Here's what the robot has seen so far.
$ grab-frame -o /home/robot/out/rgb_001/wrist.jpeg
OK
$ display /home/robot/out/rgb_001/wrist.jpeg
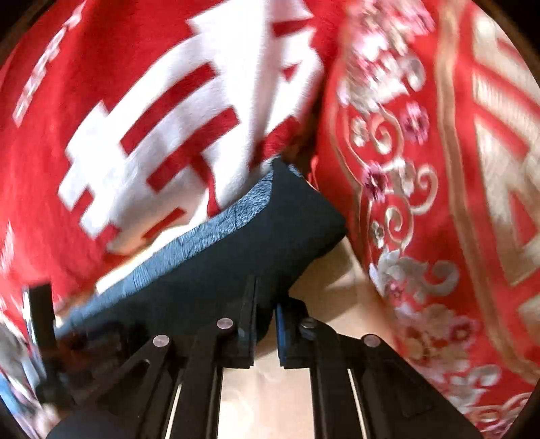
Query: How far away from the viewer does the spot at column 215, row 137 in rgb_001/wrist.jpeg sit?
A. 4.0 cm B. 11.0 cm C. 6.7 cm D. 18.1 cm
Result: D
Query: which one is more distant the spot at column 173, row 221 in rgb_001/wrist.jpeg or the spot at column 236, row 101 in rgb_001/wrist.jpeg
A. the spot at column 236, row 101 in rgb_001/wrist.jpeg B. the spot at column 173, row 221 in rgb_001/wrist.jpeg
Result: B
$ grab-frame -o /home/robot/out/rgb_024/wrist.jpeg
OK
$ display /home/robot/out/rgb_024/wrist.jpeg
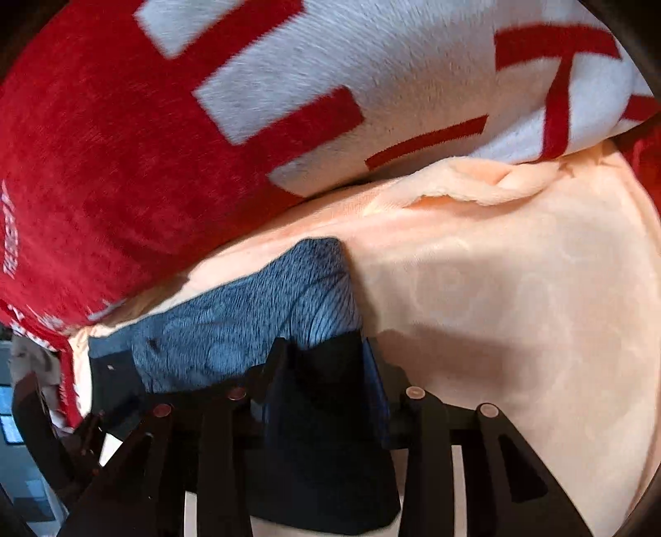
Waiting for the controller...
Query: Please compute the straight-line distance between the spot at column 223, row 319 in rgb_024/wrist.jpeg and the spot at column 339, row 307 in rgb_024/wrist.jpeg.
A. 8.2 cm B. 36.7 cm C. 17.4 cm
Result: A
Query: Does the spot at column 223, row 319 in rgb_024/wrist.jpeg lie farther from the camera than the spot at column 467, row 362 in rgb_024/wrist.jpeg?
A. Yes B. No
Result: A
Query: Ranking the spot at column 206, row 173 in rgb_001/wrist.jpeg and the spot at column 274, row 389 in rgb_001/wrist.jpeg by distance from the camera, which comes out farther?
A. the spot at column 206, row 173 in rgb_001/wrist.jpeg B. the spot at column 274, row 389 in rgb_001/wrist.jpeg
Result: A
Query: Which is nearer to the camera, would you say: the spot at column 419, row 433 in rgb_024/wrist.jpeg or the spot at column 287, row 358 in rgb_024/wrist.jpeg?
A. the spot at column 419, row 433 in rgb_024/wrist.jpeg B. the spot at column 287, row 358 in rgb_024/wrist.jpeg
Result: A
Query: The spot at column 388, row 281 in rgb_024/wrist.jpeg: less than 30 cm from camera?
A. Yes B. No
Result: A
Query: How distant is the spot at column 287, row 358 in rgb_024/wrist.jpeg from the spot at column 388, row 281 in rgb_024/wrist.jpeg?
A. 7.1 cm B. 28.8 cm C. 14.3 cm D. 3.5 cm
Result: A
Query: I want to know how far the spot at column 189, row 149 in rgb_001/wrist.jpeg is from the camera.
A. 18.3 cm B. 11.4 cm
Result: A
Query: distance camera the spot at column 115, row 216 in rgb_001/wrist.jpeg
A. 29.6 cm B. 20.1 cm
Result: B
